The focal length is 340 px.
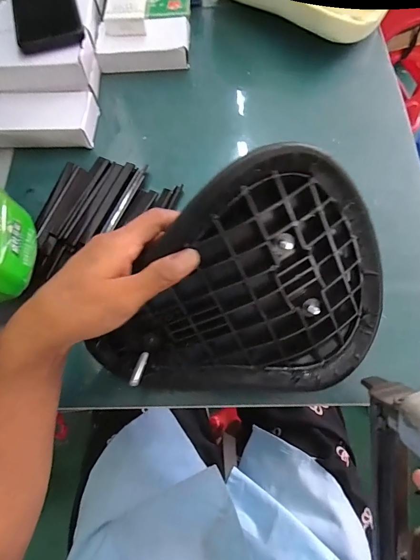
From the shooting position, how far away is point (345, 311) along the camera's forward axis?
0.286 meters

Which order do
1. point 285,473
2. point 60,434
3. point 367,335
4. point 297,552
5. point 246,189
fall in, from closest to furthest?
point 246,189, point 367,335, point 297,552, point 285,473, point 60,434

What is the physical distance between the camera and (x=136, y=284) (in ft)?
0.730

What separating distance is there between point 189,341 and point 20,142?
35.2 cm

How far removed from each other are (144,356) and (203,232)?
107 mm

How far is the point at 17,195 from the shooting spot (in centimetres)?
40.8

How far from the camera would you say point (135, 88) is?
0.506 metres

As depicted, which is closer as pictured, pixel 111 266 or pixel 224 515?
pixel 111 266

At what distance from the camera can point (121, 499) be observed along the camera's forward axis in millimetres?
397

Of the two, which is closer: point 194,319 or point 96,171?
point 194,319

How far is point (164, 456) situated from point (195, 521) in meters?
0.083

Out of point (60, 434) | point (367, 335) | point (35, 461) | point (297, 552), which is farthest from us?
point (60, 434)

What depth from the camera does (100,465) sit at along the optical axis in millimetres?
433

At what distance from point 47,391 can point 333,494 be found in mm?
348

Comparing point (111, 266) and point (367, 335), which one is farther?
point (367, 335)

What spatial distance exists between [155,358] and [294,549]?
0.256 meters

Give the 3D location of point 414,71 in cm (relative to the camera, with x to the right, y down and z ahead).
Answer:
(62.8, -64.2, 104.2)

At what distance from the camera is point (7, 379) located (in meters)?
0.212

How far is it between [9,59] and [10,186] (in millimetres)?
175

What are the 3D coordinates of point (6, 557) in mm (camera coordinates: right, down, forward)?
(-143, 195, 239)

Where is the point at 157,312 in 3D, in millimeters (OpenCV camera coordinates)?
(-42, 26, 273)

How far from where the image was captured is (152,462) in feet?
1.389

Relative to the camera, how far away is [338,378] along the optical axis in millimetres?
279
